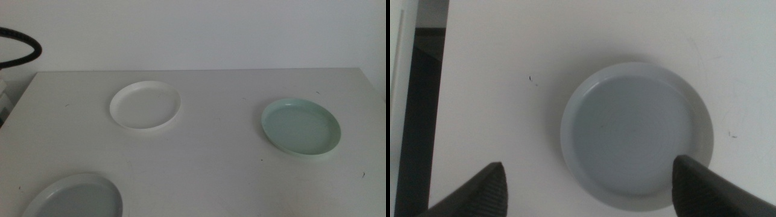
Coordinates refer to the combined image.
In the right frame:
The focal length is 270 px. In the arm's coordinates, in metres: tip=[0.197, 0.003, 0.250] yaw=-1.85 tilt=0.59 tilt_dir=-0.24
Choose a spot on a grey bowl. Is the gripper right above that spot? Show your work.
Grey bowl: pixel (637, 135)
Where the gripper would land: (595, 169)
Offset right in the picture ≈ 0.054 m
Offset up in the picture ≈ 0.038 m
Picture right, in the arm's axes = (cos(yaw), sin(yaw)) = (cos(-1.85), sin(-1.85)) = (-0.276, -0.961)
Picture up, in the arm's axes = (-sin(yaw), cos(yaw)) = (0.961, -0.276)
Move = offset right · picture right + offset up · picture up = 0.054 · (-0.276, -0.961) + 0.038 · (0.961, -0.276) = (0.022, -0.062) m
New position = tip + move = (0.197, 0.003) + (0.022, -0.062) = (0.219, -0.059) m
Distance to move = √(0.022² + (-0.062)²) = 0.066 m
Lined up (within 0.02 m)? 0.066 ≥ 0.02, so no
